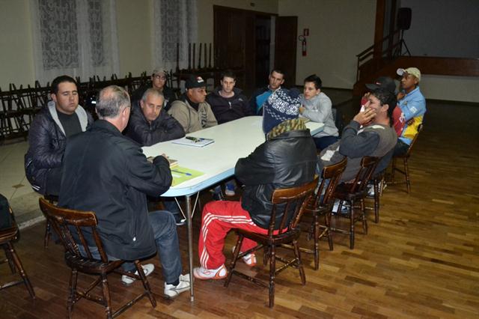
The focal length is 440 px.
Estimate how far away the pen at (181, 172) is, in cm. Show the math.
Opposite edges: (171, 170), (192, 175)
True size across the line of sight ≈ 12.5 cm
Apparent size = √((192 - 171)² + (175 - 170)²) = 22 px
Distance from the camera = focal length · true size / apparent size = 440 · 12.5 / 22 = 250.0 cm
